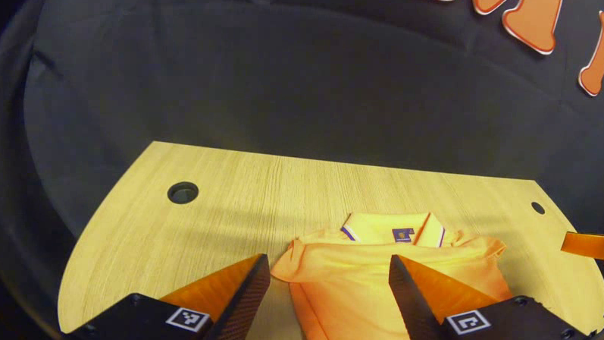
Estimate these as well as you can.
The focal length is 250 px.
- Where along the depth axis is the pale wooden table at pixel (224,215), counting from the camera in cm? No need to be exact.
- around 35 centimeters
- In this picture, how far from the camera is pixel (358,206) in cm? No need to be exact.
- around 39 centimeters
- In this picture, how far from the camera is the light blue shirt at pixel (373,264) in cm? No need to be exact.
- no light blue shirt in this image
